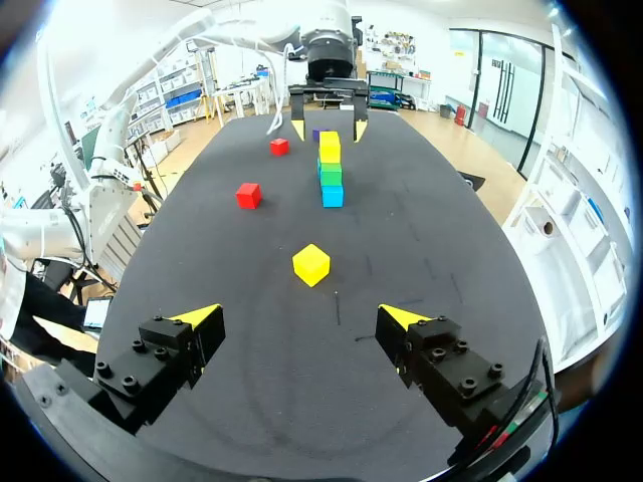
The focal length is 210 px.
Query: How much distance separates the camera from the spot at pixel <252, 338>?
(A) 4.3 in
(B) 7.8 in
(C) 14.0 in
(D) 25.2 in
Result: (B)
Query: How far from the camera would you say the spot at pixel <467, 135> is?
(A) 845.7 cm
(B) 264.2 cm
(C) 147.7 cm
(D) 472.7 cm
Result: (B)
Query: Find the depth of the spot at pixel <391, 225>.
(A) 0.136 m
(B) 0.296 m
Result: (B)
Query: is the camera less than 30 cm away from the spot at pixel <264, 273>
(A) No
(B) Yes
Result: (B)
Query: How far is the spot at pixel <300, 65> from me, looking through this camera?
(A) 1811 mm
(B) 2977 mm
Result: (B)
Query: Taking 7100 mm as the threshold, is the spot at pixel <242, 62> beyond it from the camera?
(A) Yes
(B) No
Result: (B)
